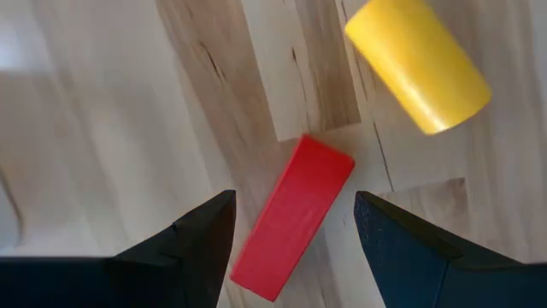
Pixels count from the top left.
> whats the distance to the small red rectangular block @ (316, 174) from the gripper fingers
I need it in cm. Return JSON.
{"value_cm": 3.2}
